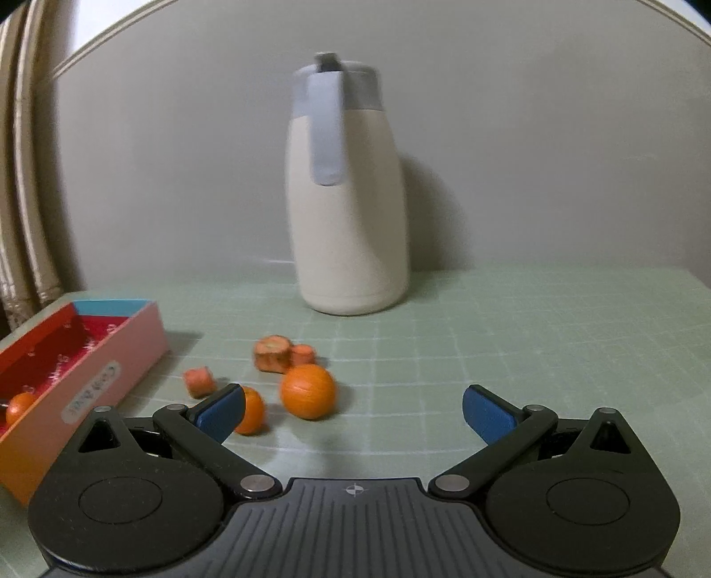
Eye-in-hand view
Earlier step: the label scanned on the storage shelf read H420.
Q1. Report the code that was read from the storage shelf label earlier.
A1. The storage shelf label read H420.

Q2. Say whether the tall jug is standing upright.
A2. Yes, it is upright.

Q3. What's the distance to the small oranges located at (307, 391) from the camera position? Answer in a sentence.
A3. That's 0.209 m.

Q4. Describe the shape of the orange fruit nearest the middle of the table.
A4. Round, like a ball.

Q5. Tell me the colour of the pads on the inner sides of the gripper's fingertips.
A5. The fingertip pads are blue.

Q6. How much distance separates the camera from the counter located at (510, 337)? Tell me briefly.
A6. Maybe 0.288 m.

